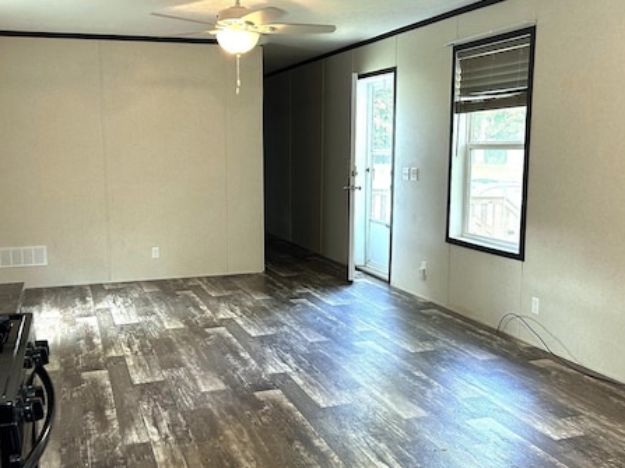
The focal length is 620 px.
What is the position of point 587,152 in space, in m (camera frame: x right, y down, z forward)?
(1.68, -0.50, 3.91)

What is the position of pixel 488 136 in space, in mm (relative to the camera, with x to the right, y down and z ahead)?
(1357, -757, 4886)

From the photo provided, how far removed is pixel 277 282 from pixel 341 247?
1.20 m

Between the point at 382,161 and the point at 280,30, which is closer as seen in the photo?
the point at 280,30

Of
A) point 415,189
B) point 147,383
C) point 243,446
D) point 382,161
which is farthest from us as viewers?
point 382,161

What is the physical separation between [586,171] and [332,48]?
3771 millimetres

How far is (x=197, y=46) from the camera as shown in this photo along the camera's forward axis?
6.25 metres

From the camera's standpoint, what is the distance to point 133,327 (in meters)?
4.72

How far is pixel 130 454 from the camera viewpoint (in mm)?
2786

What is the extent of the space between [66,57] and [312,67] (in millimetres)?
3098

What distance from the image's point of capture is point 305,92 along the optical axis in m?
8.02

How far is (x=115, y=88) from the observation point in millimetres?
5987

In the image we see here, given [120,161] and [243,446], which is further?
[120,161]

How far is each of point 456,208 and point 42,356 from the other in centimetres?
405

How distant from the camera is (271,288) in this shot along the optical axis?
20.0 feet

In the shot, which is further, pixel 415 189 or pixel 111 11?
pixel 415 189

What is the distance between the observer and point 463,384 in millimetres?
3685

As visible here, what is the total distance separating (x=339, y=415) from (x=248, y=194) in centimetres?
374

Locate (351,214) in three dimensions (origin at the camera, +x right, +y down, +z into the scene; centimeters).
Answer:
(39, -20, 626)

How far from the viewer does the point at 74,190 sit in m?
5.98

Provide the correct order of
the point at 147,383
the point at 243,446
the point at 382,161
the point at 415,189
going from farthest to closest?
the point at 382,161 → the point at 415,189 → the point at 147,383 → the point at 243,446

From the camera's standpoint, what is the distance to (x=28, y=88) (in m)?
5.73

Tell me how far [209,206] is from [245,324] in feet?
6.58
